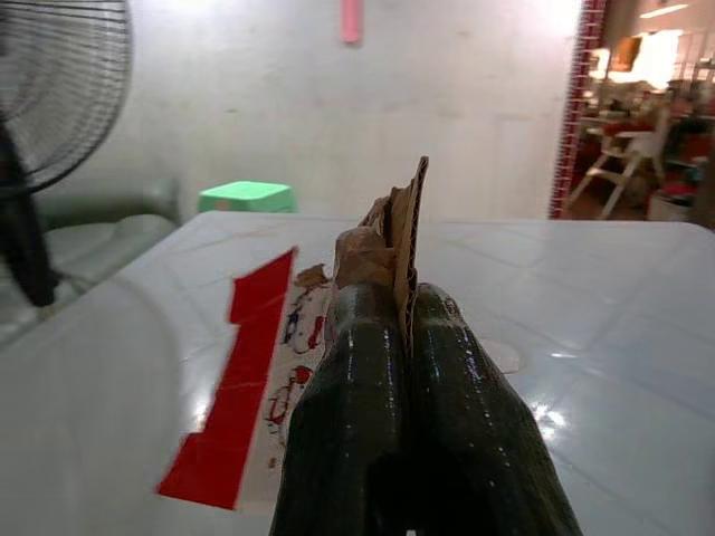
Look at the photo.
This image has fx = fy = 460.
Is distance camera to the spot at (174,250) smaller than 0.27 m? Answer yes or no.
no

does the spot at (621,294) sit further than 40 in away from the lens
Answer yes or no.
no

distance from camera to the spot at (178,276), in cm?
about 49.0 cm

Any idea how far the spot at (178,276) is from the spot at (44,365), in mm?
about 173 mm

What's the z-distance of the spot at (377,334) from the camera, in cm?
about 7.0 cm

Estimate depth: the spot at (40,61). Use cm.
about 53.4 cm

